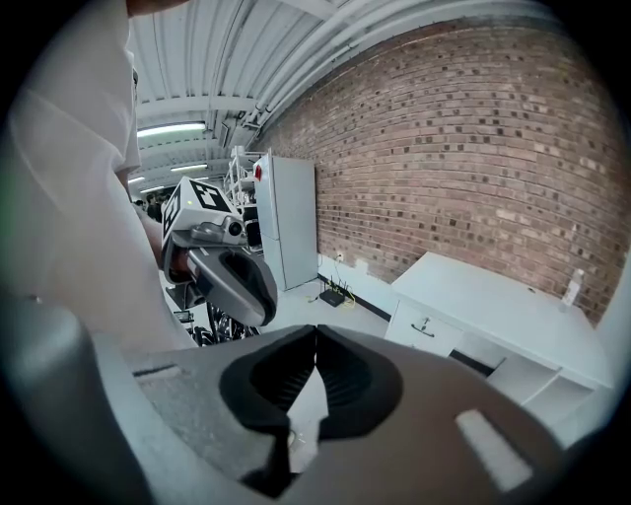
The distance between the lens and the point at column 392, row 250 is 1171mm.
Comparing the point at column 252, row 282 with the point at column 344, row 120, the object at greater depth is the point at column 344, row 120.
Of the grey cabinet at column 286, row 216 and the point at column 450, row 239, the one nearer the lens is the point at column 450, row 239.
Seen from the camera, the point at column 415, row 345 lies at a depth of 583mm.
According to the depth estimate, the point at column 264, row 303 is 133mm from the camera.
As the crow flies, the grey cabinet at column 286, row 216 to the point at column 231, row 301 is 1525mm.
